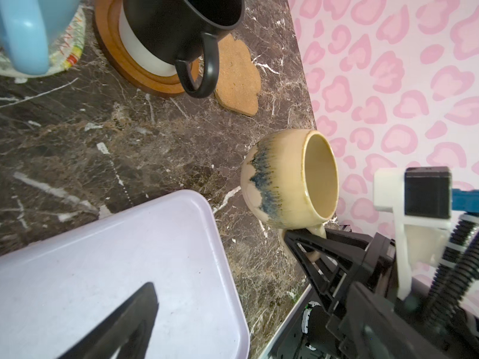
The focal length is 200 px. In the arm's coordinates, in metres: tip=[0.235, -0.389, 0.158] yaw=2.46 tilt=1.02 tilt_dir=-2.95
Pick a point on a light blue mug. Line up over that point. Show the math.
Light blue mug: at (23, 25)
Spot straight below the gripper: (138, 264)
Gap right in the image ≈ -0.092 m
Gap up in the image ≈ 0.111 m
Image right, in the arm's axes = (cos(yaw), sin(yaw)) = (cos(2.46), sin(2.46)) = (-0.777, 0.630)
Image up, in the arm's axes = (-sin(yaw), cos(yaw)) = (-0.630, -0.777)
Move = gap right × image right + gap up × image up = -0.092 × (-0.777, 0.630) + 0.111 × (-0.630, -0.777) = (0.002, -0.144) m
Target = tip + move = (0.235, -0.389) + (0.002, -0.144) = (0.237, -0.533) m
Distance to move = √(0.002² + (-0.144)²) = 0.144 m
Lined up to begin with (within 0.02 m)? 0.144 ≥ 0.02, so no
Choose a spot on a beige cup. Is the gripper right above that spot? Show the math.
Beige cup: at (289, 178)
Spot straight below the gripper: (138, 264)
Gap right in the image ≈ 0.072 m
Gap up in the image ≈ 0.070 m
Image right, in the arm's axes = (cos(yaw), sin(yaw)) = (cos(2.46), sin(2.46)) = (-0.777, 0.630)
Image up, in the arm's axes = (-sin(yaw), cos(yaw)) = (-0.630, -0.777)
Move = gap right × image right + gap up × image up = 0.072 × (-0.777, 0.630) + 0.070 × (-0.630, -0.777) = (-0.100, -0.009) m
Target = tip + move = (0.235, -0.389) + (-0.100, -0.009) = (0.135, -0.398) m
Distance to move = √((-0.100)² + (-0.009)²) = 0.100 m
Lined up (within 0.02 m)? 0.100 ≥ 0.02, so no
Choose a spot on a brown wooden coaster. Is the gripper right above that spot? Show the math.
Brown wooden coaster: at (239, 85)
Spot straight below the gripper: (138, 264)
Gap right in the image ≈ 0.115 m
Gap up in the image ≈ 0.241 m
Image right, in the arm's axes = (cos(yaw), sin(yaw)) = (cos(2.46), sin(2.46)) = (-0.777, 0.630)
Image up, in the arm's axes = (-sin(yaw), cos(yaw)) = (-0.630, -0.777)
Move = gap right × image right + gap up × image up = 0.115 × (-0.777, 0.630) + 0.241 × (-0.630, -0.777) = (-0.241, -0.115) m
Target = tip + move = (0.235, -0.389) + (-0.241, -0.115) = (-0.006, -0.504) m
Distance to move = √((-0.241)² + (-0.115)²) = 0.267 m
Lined up (within 0.02 m)? 0.267 ≥ 0.02, so no
